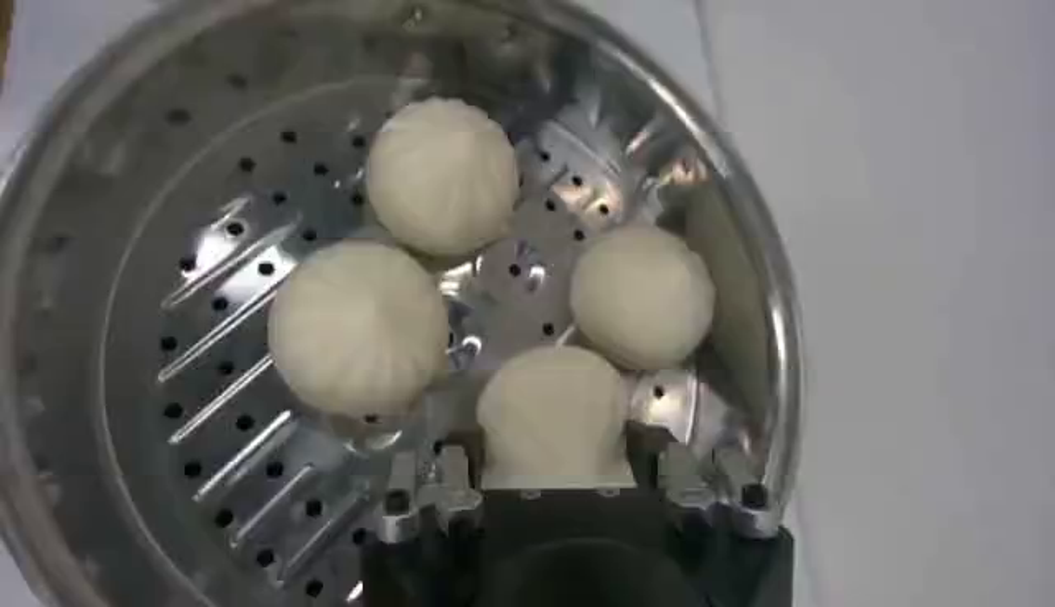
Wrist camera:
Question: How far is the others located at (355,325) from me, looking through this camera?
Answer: 8.2 in

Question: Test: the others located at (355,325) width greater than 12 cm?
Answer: no

